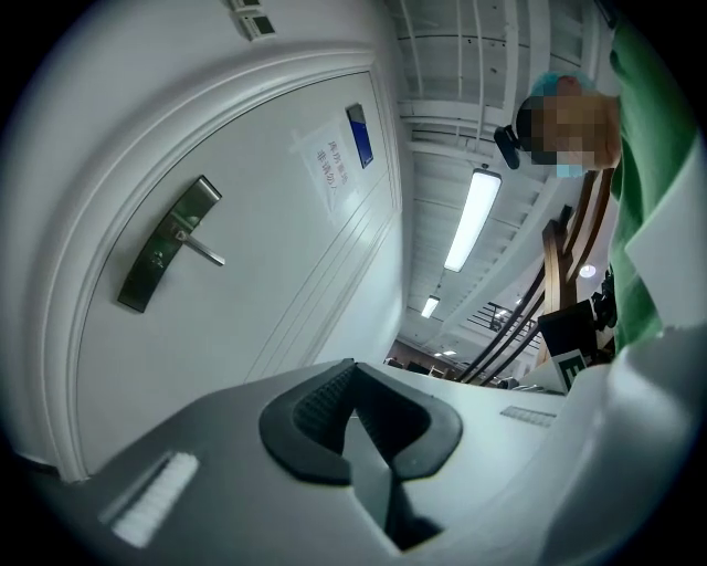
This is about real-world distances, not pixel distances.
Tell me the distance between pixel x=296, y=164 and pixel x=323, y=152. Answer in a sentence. Pixel x=296, y=164 and pixel x=323, y=152 sit about 14.1cm from each other.
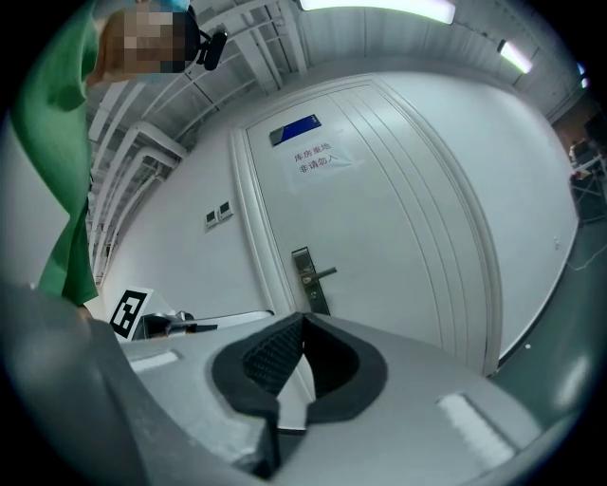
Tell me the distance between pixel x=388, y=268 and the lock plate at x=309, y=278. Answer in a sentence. Pixel x=388, y=268 and the lock plate at x=309, y=278 sit about 33.6cm from each other.
